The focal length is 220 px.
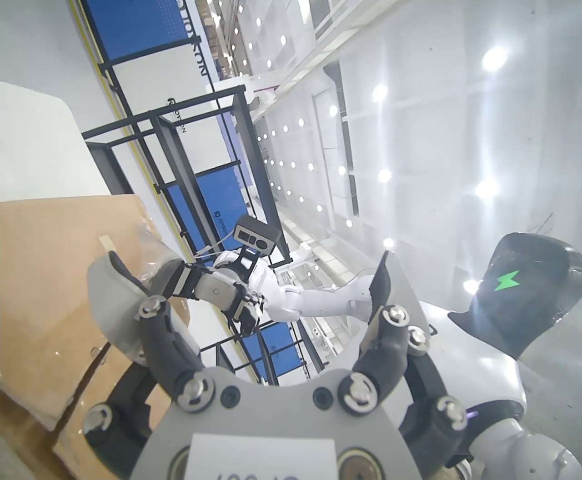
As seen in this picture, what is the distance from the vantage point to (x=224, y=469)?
43mm

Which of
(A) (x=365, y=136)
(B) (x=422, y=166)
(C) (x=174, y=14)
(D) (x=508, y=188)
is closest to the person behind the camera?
(C) (x=174, y=14)

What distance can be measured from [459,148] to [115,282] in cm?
521.4

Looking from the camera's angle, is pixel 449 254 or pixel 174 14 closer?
pixel 174 14

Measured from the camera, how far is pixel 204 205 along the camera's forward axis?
1.259 m

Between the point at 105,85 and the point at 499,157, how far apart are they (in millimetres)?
5704

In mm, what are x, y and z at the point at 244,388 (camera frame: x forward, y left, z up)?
(57, 9, -39)

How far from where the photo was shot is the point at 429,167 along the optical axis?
4.148 metres

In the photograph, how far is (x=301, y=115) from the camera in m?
5.912

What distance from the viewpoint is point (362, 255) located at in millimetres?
5637

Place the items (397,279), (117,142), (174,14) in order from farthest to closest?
(174,14), (117,142), (397,279)

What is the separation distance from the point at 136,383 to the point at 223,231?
3.292 meters

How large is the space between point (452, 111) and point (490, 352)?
4.894 metres

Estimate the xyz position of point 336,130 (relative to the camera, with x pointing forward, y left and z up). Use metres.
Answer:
(5.325, -1.449, 2.822)

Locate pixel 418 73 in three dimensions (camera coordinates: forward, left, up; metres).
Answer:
(3.787, -2.603, 3.147)

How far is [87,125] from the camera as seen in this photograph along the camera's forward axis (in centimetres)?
164.1

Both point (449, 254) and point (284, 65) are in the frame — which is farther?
point (284, 65)

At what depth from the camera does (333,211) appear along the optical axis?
624.4 centimetres

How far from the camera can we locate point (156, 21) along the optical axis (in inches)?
84.30

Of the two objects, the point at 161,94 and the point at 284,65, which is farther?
the point at 284,65

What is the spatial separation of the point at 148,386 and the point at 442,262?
5196 mm

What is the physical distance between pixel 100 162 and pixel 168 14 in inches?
97.25

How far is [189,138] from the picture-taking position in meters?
2.748
